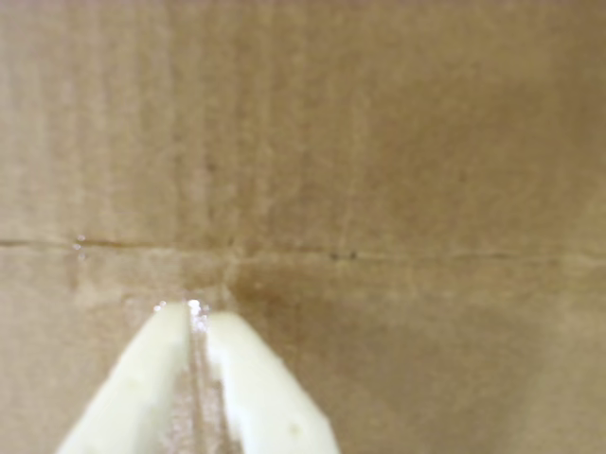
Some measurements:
How far off is point column 204, row 198 from whoever took this picture? Answer in mm. A rough figure will do.
Approximately 101 mm.
Point column 476, row 242 is how far from the camera? Answer in mm. A rough figure will do.
About 102 mm.
I need to know: is point column 407, row 73 over 210 mm from the camera? Write 1 for yes and 0 for no.
0
